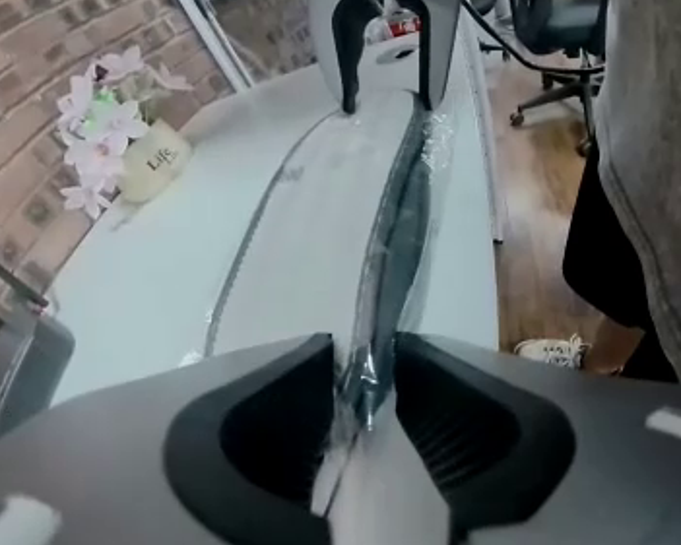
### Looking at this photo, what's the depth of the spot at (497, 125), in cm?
119.2cm.

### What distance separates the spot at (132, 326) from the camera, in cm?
23.3cm.

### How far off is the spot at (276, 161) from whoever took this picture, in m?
0.282m.

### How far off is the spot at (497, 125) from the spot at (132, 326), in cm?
155.4cm.

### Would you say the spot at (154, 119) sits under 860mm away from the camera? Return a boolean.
True

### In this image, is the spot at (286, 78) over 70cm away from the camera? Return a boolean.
False

